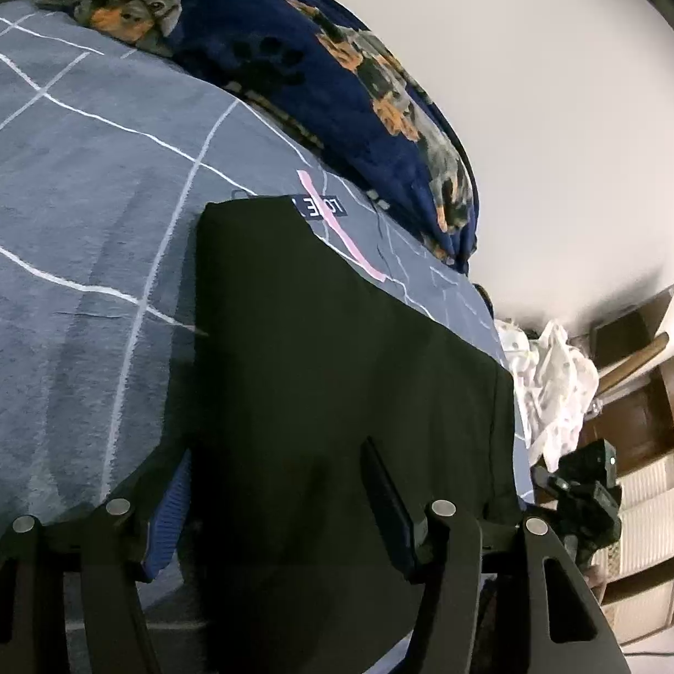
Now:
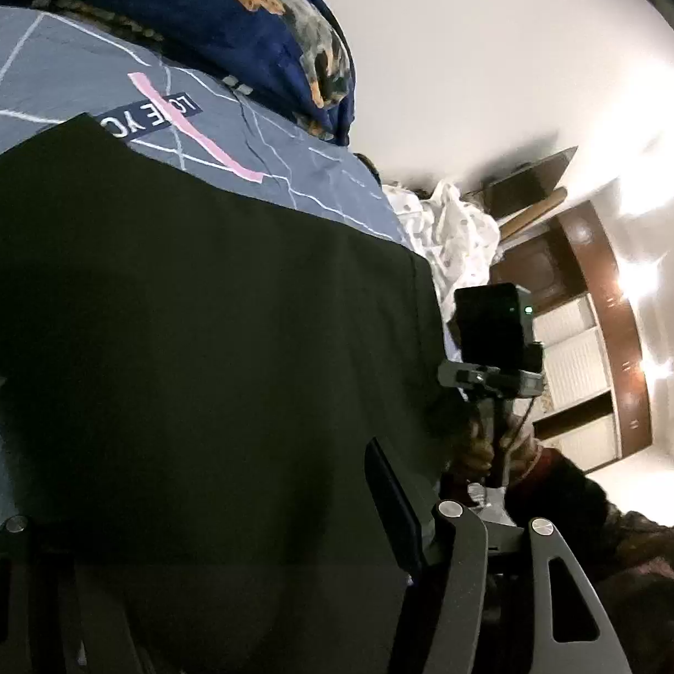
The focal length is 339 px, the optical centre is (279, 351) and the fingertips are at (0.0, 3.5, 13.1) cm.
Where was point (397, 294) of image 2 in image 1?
[478, 387]
